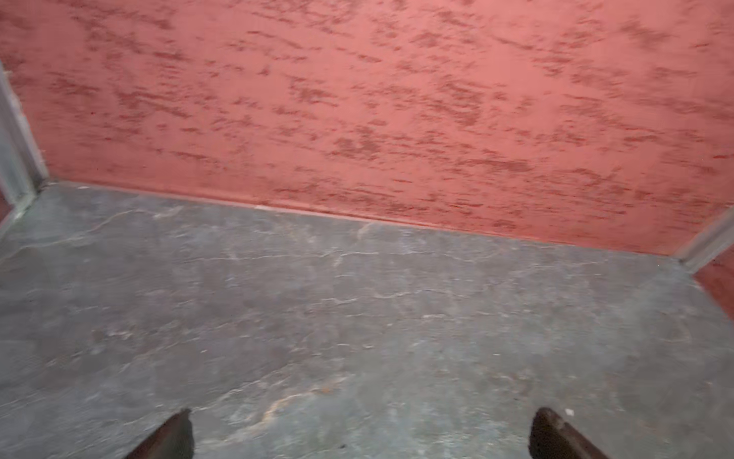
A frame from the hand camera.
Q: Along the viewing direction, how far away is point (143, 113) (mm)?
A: 427
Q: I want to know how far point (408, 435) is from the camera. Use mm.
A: 346
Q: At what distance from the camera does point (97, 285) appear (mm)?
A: 368
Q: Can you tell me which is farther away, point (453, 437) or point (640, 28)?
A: point (640, 28)
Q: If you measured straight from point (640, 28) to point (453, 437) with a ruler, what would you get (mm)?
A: 498
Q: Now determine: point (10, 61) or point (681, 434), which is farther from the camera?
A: point (681, 434)
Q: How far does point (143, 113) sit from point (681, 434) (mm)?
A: 775
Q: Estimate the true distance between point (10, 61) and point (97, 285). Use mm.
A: 252
